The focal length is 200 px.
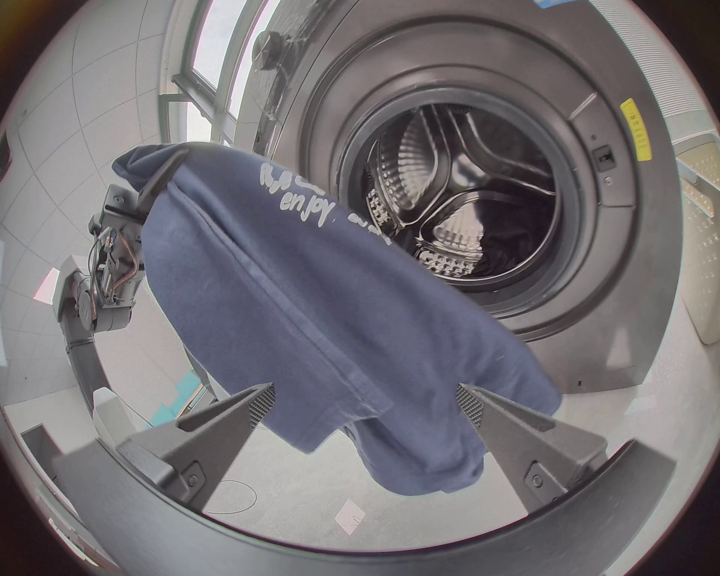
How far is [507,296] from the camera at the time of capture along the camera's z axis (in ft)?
0.804

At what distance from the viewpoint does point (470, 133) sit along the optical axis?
0.313m

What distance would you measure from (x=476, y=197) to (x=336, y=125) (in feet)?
1.210

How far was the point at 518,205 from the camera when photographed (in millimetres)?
343

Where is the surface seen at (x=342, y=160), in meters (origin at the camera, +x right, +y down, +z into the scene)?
(-0.025, -0.168, 0.228)

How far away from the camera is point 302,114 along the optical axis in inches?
7.71

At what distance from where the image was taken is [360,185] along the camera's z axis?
28.2cm

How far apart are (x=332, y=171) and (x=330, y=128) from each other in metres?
0.062

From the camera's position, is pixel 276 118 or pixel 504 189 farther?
pixel 504 189

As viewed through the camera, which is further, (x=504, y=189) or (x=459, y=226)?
(x=459, y=226)

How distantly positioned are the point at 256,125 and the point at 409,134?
1.149 ft

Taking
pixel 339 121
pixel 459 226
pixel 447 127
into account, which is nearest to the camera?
pixel 339 121

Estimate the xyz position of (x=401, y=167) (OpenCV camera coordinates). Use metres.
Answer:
(0.109, -0.321, 0.467)

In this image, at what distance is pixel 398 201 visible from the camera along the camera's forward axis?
543 mm

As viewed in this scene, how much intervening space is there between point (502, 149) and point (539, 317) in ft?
1.147

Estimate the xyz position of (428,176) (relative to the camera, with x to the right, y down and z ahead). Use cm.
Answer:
(17.3, -28.4, 44.3)

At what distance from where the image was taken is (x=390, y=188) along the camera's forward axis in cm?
52.1

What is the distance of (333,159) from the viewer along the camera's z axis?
238 mm

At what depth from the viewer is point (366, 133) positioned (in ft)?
0.613

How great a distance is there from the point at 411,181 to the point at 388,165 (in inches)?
3.04

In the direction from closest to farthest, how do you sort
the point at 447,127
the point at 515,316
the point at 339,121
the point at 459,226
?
the point at 339,121 → the point at 515,316 → the point at 447,127 → the point at 459,226

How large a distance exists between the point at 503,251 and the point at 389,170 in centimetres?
36.6

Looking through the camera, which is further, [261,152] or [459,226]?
[459,226]
